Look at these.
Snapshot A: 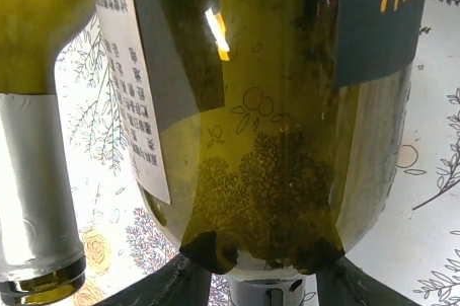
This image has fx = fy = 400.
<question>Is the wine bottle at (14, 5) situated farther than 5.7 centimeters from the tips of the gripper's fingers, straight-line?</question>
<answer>yep</answer>
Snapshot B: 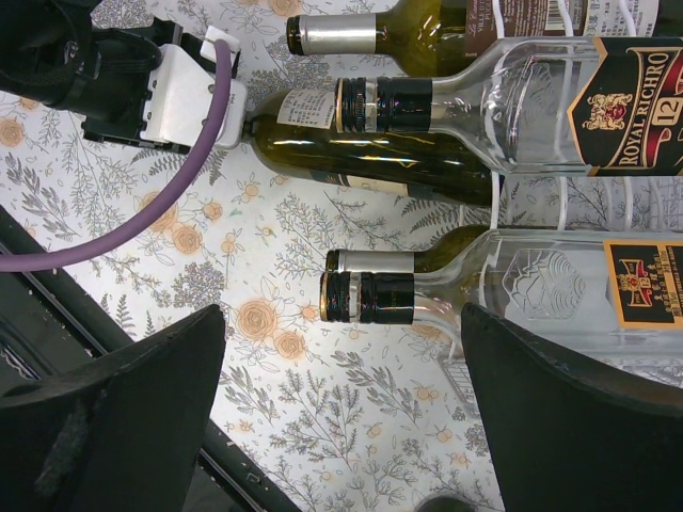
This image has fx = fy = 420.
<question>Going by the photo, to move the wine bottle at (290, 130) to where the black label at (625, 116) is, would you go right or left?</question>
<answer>right</answer>
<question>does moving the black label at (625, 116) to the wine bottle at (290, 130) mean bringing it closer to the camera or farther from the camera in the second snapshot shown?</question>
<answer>farther</answer>
